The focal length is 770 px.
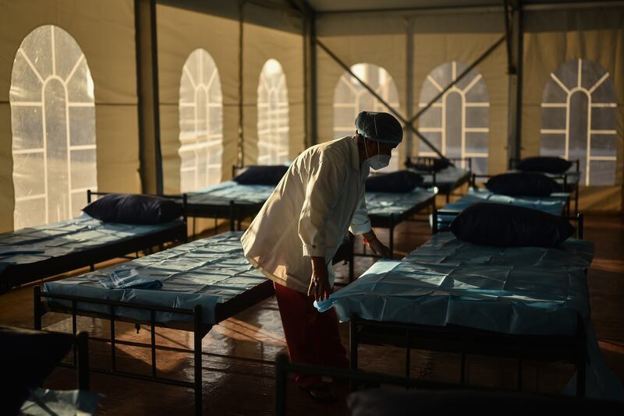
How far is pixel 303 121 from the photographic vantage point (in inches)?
375

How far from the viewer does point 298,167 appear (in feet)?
10.3

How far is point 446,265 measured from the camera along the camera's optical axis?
11.8ft

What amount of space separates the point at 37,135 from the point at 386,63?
5.00 m

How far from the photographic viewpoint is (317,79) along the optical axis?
958 centimetres

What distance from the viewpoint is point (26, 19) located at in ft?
16.8

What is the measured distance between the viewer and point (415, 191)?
673 centimetres

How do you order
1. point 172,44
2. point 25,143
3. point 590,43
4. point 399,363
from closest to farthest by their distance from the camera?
point 399,363 → point 25,143 → point 172,44 → point 590,43

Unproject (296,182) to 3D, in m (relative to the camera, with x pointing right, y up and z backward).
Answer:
(-0.06, 0.10, -3.15)

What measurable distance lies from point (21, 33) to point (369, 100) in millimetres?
5087

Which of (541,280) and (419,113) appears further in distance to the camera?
(419,113)

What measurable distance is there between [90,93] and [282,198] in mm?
3214

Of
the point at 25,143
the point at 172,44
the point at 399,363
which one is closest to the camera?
the point at 399,363

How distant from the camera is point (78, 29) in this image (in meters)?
5.64

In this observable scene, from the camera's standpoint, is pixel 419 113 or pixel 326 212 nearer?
pixel 326 212

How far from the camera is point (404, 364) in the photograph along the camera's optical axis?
3.71 metres

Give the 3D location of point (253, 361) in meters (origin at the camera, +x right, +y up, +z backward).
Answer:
(-0.26, -0.68, -3.43)

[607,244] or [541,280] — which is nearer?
[541,280]

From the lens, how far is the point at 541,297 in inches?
113

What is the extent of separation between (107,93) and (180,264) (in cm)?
266

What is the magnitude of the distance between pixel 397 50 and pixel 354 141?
20.9 feet

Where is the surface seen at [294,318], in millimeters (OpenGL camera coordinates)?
(-73, -458, -3193)

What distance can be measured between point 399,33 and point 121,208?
517cm
